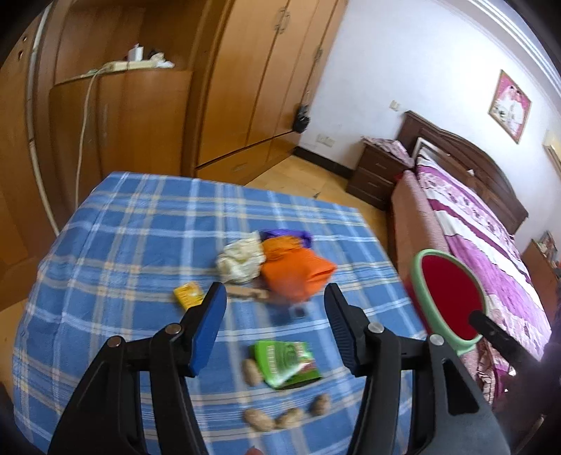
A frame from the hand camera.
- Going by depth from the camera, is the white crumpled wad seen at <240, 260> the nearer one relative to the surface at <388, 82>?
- yes
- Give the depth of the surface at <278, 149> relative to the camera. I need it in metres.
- 1.700 m
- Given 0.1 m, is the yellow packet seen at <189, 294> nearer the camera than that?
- no
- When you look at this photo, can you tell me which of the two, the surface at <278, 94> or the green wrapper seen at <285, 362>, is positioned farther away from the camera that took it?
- the surface at <278, 94>
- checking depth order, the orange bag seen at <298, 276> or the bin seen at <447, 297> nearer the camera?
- the orange bag
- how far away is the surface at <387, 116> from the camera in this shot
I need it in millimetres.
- 1678 mm
